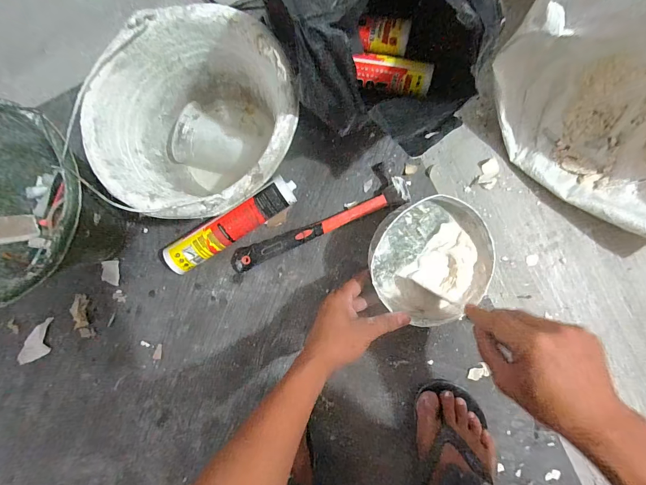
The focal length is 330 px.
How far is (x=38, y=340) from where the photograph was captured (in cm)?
54.7

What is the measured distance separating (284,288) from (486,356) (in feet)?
0.990

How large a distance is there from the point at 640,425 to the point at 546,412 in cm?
7.0

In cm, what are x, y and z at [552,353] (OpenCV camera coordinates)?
(20.0, 9.7, 28.3)

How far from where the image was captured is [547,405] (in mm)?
282

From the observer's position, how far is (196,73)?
1.498 feet

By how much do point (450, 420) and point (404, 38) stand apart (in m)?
0.549

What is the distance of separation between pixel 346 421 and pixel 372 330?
0.190m

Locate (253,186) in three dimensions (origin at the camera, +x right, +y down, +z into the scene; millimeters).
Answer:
(-79, -63, 370)

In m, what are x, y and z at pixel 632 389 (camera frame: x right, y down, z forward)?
(0.446, 0.213, 0.467)

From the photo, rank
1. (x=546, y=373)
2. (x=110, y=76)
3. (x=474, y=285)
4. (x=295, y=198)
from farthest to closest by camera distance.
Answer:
(x=295, y=198) > (x=474, y=285) > (x=110, y=76) > (x=546, y=373)

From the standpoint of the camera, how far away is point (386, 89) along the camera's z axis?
1.618 ft

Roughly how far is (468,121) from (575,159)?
6.36 inches

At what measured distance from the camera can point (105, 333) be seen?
21.38 inches

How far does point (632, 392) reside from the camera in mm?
466

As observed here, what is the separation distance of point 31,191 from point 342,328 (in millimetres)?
527

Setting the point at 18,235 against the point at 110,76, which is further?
the point at 18,235

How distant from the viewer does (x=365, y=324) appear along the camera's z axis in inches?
16.49

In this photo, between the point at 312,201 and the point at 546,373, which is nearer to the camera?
the point at 546,373

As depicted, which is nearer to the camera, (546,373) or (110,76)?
(546,373)

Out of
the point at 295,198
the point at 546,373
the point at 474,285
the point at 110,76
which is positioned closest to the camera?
the point at 546,373

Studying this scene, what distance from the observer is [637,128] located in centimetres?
47.2

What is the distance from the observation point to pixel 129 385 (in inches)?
21.30
